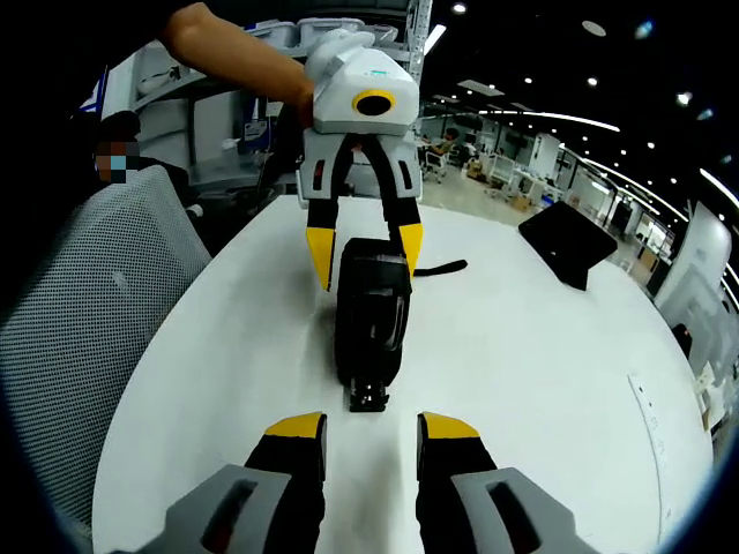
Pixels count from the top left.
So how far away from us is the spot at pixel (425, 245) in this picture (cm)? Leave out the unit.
34.9

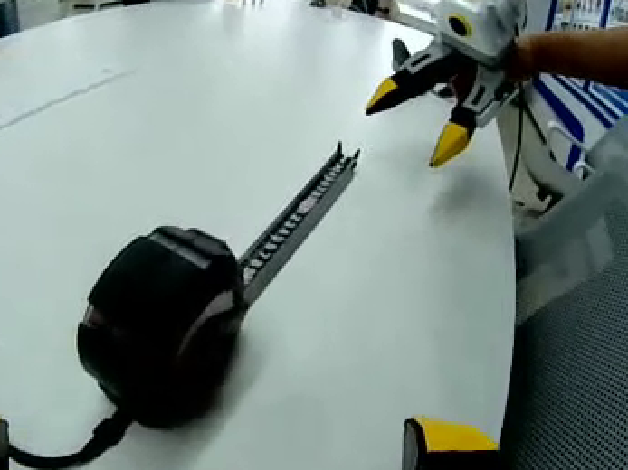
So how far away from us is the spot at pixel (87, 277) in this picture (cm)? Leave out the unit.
22.3

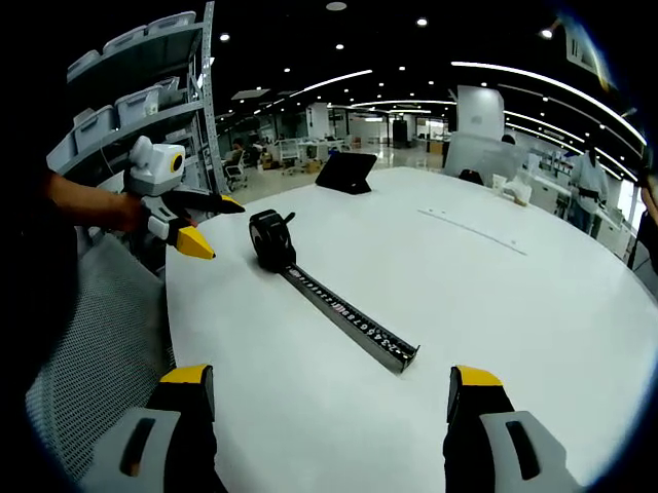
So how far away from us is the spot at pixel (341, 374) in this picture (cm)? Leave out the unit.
18.6

